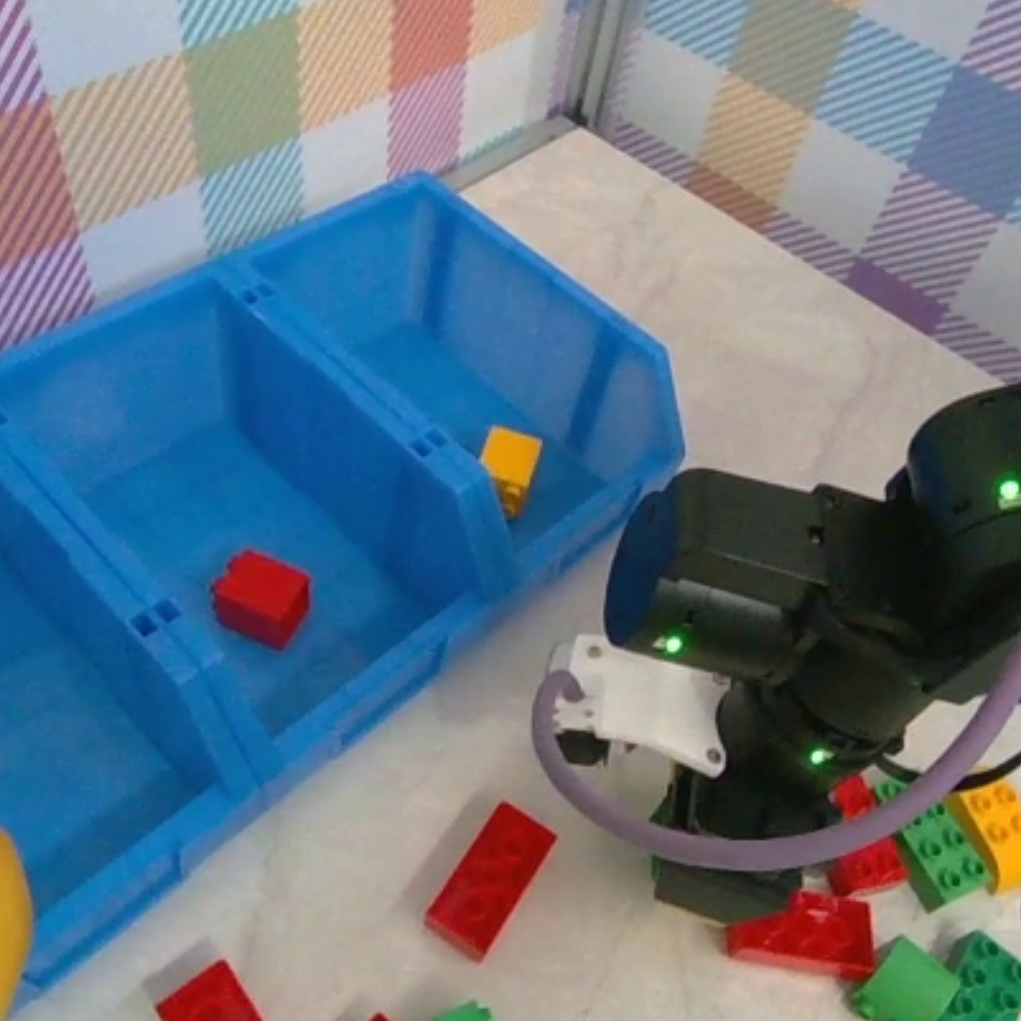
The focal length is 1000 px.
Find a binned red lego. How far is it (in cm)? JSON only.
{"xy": [260, 594], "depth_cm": 51.0}
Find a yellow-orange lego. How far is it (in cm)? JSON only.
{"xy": [513, 462], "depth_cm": 59.4}
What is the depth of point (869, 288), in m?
0.879
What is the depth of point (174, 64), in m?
0.576
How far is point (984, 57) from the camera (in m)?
0.719
